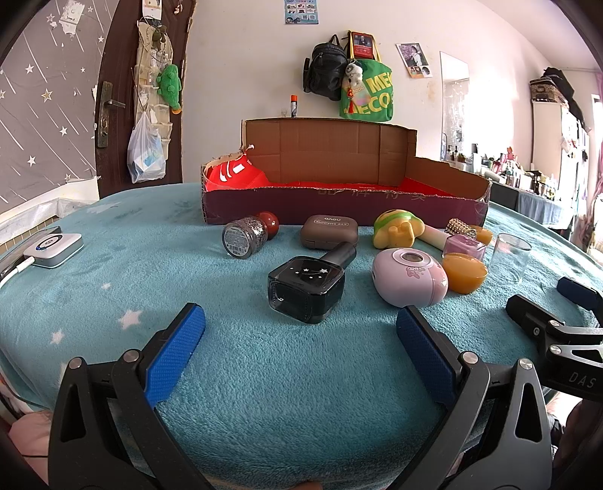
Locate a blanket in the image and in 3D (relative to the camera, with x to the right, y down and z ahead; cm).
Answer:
[113,264], at (-15.6, 2.0, 14.9)

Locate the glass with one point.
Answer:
(511, 260)

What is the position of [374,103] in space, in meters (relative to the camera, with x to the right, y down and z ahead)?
(0.415, -0.756, 1.072)

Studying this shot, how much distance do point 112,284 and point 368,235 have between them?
227 mm

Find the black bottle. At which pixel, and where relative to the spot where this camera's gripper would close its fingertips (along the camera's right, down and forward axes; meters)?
(307,287), offset (0.004, -0.013, -0.022)

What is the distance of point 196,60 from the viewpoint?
3.359 feet

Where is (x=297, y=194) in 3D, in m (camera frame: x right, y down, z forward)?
(-0.002, -0.044, 0.218)

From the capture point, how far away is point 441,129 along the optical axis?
4.157 ft

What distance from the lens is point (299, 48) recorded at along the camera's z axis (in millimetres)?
1046

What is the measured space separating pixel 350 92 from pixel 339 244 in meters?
1.199

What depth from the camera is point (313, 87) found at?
107.4 cm

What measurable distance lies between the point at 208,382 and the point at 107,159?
36.40 inches

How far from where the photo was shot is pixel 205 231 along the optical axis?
22.2 centimetres

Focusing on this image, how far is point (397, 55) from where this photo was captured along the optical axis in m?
1.058

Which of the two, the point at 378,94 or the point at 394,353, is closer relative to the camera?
the point at 394,353

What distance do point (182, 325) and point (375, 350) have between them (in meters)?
0.084

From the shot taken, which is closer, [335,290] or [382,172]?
[335,290]

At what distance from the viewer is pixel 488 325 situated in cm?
9.6

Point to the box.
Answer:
(339,211)

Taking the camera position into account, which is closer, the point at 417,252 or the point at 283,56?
the point at 417,252

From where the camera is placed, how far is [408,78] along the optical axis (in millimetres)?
1128
